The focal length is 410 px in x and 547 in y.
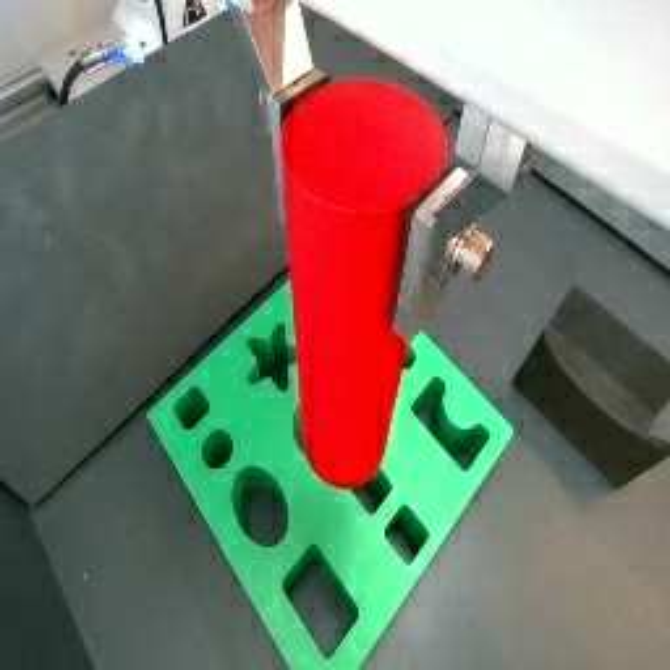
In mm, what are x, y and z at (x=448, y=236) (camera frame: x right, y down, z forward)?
(34, -21, 113)

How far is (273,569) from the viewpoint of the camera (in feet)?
1.01

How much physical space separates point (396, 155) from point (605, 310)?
0.41 metres

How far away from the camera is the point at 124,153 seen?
1.248ft

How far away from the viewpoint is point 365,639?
0.29 metres

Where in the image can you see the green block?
(197, 420)

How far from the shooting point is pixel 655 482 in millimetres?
386

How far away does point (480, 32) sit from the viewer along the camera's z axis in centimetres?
7.0

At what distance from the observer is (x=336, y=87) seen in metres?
0.14

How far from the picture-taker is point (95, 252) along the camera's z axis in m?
0.38

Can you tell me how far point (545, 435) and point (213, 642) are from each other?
1.110ft

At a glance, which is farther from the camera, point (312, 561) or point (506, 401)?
point (506, 401)

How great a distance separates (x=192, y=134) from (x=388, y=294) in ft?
1.15

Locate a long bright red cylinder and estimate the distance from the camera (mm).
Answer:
(346, 289), 133 mm

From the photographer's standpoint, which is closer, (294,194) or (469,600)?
(294,194)

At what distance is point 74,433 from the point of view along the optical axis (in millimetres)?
379

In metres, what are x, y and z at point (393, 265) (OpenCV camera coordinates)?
(0.021, -0.017, 0.131)

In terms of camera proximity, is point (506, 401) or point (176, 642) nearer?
point (176, 642)

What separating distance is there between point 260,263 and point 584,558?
39.3 cm
